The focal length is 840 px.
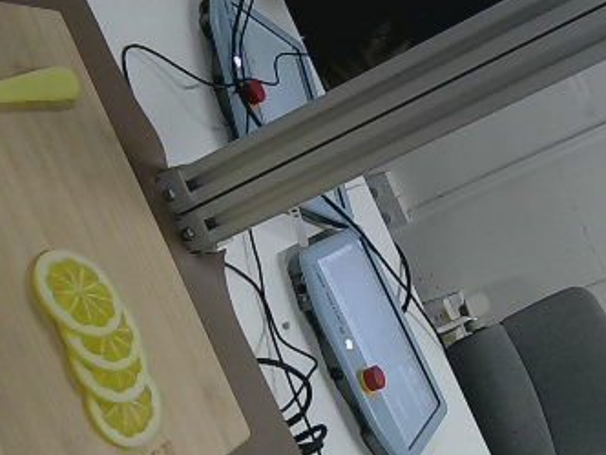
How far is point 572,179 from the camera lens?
94.59 inches

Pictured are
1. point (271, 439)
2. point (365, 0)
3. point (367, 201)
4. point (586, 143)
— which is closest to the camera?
point (271, 439)

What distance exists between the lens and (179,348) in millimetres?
576

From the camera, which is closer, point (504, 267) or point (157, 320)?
point (157, 320)

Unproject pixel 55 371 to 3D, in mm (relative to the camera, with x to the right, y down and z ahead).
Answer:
(-135, 80, 477)

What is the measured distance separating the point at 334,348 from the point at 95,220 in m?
0.471

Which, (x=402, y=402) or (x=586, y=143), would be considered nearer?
(x=402, y=402)

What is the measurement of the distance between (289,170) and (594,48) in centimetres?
22.3

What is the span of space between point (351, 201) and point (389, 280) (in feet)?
0.430

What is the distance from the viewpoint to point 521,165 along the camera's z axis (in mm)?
2455

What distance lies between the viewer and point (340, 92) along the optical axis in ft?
1.921

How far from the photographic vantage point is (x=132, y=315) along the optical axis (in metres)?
0.550

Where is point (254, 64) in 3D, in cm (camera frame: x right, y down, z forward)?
(-5.9, -20.4, 109.3)

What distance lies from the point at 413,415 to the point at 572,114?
5.089ft

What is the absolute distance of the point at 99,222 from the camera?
1.842 ft

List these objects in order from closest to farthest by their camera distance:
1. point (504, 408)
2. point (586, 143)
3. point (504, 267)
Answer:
1. point (504, 408)
2. point (586, 143)
3. point (504, 267)

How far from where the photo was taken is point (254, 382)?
2.169 ft

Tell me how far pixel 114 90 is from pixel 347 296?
479mm

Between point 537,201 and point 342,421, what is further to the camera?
point 537,201

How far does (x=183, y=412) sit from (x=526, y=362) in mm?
1726

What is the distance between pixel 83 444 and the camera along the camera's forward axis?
471mm

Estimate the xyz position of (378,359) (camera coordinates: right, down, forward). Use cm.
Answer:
(9.5, 16.6, 105.7)

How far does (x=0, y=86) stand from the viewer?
20.86 inches
